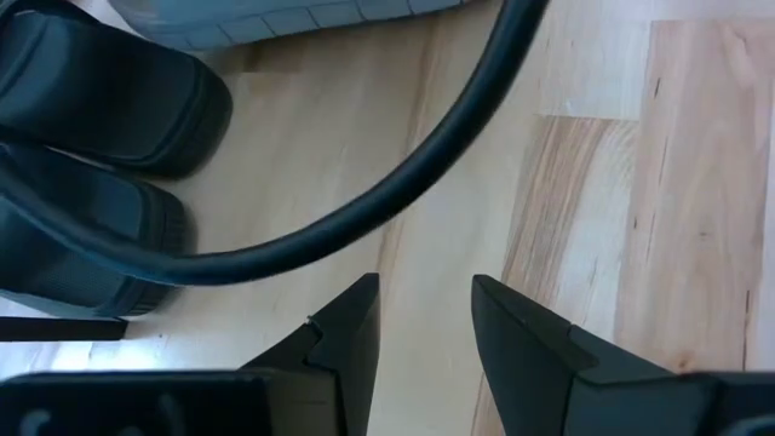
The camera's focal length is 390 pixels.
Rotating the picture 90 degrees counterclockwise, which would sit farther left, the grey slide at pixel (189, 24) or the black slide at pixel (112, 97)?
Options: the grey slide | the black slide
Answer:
the grey slide
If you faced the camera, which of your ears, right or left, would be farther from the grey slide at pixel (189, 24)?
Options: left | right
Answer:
left
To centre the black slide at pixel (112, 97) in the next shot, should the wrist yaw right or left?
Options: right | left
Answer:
left
